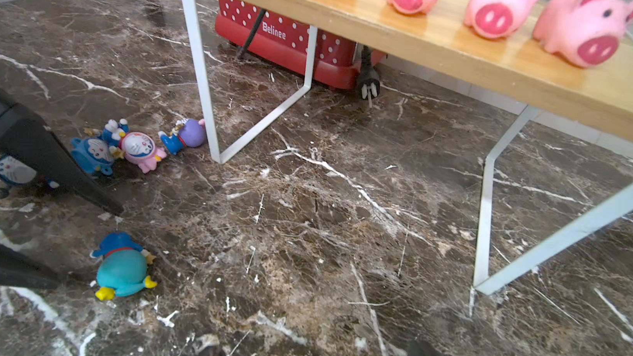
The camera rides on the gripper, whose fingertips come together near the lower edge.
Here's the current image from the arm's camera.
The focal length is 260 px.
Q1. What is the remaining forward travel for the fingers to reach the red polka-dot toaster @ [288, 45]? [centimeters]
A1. 39.1

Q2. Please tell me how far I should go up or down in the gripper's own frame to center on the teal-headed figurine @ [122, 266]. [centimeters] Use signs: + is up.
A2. -2.7

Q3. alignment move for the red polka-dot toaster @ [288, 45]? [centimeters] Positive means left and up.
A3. (4.7, 11.7)

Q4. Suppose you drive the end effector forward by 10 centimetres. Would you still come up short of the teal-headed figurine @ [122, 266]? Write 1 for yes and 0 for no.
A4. 0

